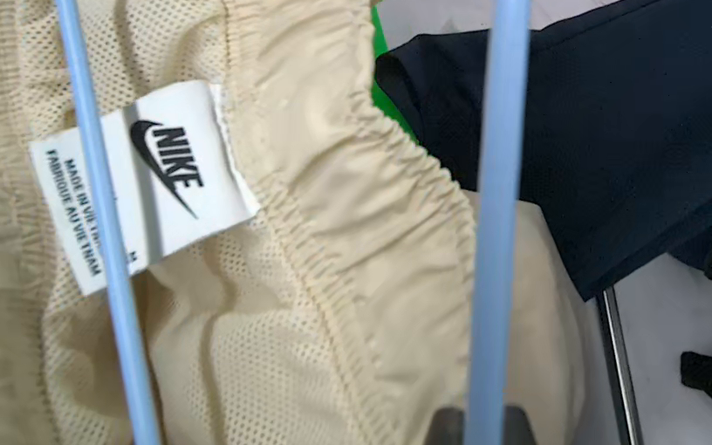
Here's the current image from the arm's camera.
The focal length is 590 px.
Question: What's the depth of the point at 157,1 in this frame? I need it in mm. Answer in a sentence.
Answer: From the viewpoint of this photo, the point at 157,1 is 144 millimetres away.

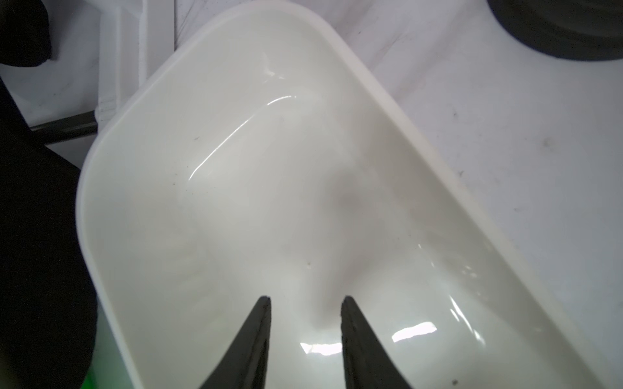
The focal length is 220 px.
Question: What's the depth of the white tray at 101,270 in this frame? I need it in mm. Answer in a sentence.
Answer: From the viewpoint of this photo, the white tray at 101,270 is 114 millimetres away.

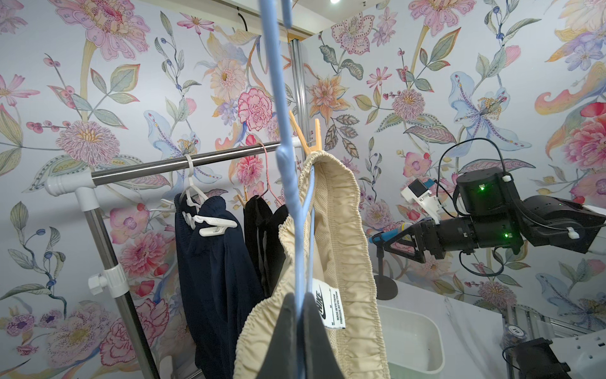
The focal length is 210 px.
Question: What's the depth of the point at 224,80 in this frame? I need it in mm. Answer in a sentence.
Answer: From the viewpoint of this photo, the point at 224,80 is 712 millimetres away.

